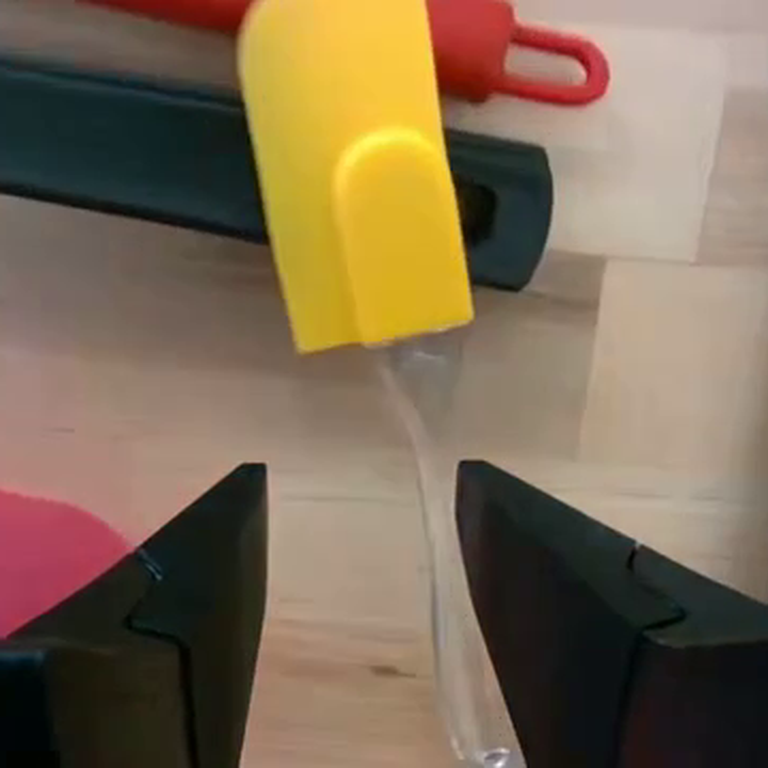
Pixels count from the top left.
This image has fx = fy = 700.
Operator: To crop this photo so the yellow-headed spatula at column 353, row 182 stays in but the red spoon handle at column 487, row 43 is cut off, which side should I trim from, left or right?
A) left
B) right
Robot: B)
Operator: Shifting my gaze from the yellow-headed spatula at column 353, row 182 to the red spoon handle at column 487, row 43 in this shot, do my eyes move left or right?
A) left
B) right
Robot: B)
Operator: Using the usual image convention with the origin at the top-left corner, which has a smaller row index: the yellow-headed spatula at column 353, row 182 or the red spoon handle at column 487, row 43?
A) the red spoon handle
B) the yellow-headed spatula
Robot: A)
